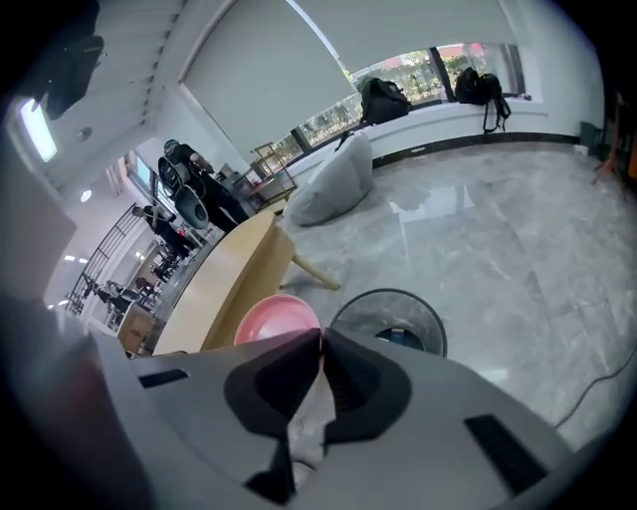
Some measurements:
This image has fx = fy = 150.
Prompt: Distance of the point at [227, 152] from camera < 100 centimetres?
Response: Nope

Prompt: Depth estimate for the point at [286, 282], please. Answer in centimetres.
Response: About 98 centimetres.

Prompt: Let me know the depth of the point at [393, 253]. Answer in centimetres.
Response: 71 centimetres from the camera.

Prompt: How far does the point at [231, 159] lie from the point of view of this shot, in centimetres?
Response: 168 centimetres, roughly.

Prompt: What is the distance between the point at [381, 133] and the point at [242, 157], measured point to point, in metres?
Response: Roughly 1.79 metres.

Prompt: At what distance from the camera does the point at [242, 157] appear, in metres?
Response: 1.71 metres from the camera.

